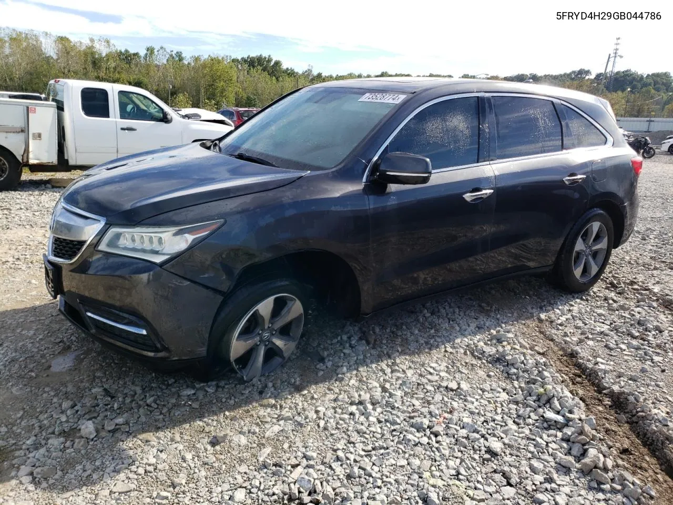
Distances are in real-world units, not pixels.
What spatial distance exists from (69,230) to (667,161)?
28.8 metres

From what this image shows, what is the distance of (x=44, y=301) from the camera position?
14.5 feet

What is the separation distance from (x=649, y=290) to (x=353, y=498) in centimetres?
410

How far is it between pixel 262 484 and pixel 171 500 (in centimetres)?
41

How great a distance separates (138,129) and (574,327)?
347 inches

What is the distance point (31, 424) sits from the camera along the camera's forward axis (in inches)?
114

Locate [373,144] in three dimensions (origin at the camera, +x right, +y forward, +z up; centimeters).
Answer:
(24, 349, 70)

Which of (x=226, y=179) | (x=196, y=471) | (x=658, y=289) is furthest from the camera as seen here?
(x=658, y=289)

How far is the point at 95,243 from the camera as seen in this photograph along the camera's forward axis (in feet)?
9.45

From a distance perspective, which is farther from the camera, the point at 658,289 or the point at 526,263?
the point at 658,289

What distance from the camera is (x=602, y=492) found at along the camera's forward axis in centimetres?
266

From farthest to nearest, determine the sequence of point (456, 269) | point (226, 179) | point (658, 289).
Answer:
1. point (658, 289)
2. point (456, 269)
3. point (226, 179)

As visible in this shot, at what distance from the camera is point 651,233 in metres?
7.71

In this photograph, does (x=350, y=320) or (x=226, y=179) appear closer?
(x=226, y=179)

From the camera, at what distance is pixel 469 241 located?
3951 millimetres

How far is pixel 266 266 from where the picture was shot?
10.6ft

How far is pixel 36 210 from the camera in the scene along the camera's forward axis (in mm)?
7680

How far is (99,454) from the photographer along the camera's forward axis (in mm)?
2717

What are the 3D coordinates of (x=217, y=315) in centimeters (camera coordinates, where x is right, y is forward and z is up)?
(-66, 298, -35)

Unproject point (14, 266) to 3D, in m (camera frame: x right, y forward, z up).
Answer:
(-3.08, 5.20, -0.13)

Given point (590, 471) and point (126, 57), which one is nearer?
point (590, 471)

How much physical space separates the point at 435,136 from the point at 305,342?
5.63ft

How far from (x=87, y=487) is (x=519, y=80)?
492 cm
